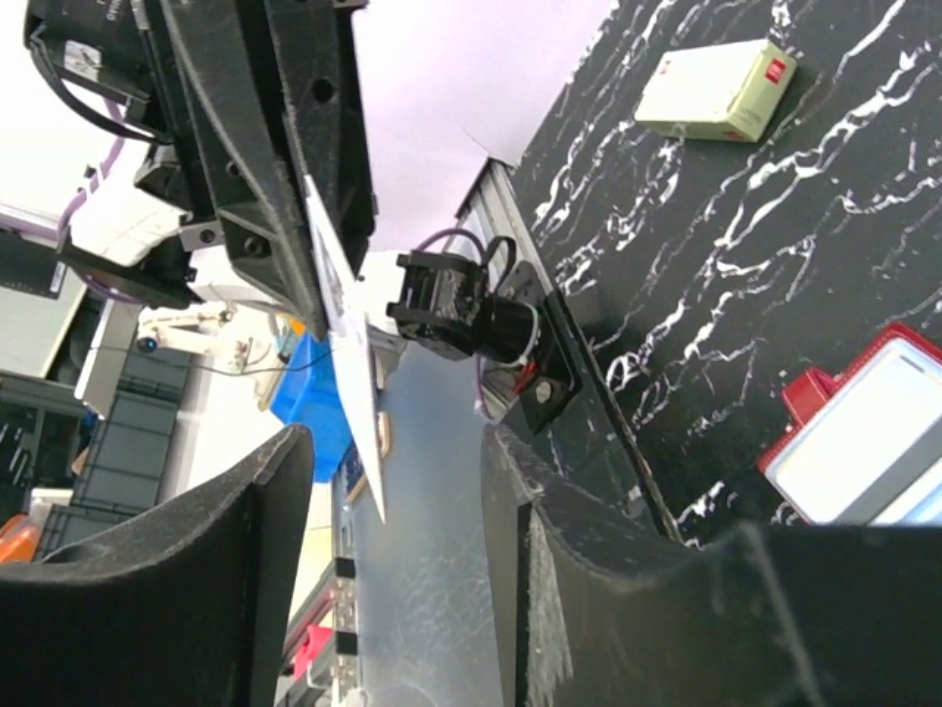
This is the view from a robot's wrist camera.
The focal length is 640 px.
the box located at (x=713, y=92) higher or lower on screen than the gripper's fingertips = higher
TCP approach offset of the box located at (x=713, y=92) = 34.1 cm
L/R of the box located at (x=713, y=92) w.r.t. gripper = right
